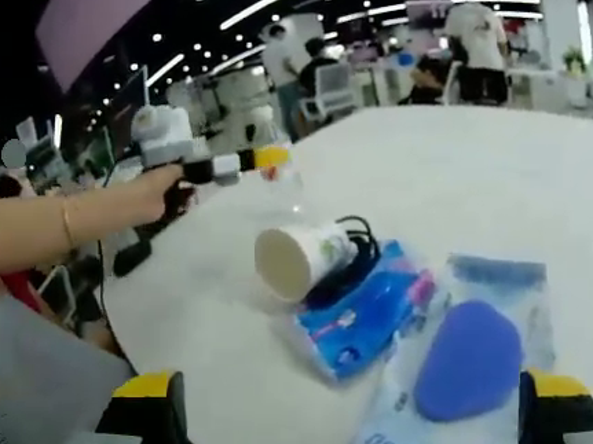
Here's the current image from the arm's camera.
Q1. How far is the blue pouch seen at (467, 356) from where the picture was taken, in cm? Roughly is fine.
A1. 17

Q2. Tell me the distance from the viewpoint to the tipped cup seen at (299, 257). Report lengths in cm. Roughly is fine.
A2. 25

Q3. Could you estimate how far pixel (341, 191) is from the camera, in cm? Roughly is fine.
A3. 50

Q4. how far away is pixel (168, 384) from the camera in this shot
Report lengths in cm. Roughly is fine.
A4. 9

